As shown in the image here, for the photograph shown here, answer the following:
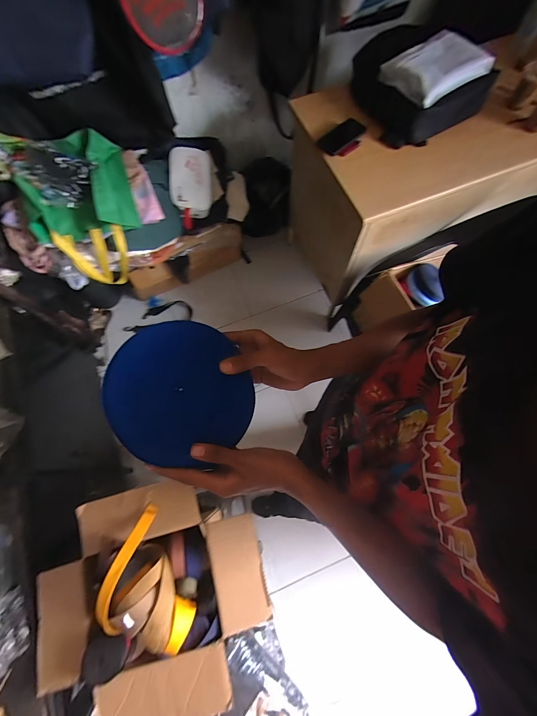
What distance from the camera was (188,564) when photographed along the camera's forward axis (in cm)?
67.9

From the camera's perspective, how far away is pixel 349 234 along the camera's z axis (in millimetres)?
1150

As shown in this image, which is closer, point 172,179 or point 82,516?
point 82,516

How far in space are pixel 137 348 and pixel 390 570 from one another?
378 mm

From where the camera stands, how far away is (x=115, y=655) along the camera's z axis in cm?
58.7

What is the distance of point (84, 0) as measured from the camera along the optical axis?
717 mm

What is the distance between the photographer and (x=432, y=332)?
336mm

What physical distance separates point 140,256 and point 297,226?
789 millimetres

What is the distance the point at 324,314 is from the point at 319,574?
1210 mm

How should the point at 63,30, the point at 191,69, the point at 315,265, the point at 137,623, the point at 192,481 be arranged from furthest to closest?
the point at 315,265, the point at 191,69, the point at 63,30, the point at 137,623, the point at 192,481

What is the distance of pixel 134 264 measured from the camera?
4.157 ft

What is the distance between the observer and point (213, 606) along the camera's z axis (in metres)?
0.642

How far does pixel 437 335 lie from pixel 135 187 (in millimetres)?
1200

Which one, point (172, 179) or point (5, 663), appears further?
point (172, 179)

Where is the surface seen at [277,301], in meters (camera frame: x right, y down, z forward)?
(0.053, -0.314, 1.677)

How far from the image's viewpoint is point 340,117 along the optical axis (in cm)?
102.5

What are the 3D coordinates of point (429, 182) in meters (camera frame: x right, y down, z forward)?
(0.519, -0.566, 0.966)

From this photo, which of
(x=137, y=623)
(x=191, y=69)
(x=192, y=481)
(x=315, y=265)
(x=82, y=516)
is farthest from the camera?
(x=315, y=265)

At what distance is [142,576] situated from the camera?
0.602 meters

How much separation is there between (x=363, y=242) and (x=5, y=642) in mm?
1369

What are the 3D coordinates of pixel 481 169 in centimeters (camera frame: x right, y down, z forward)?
(68.4, -60.3, 96.1)

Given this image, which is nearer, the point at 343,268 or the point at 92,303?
the point at 343,268

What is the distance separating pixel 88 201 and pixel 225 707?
142.6cm
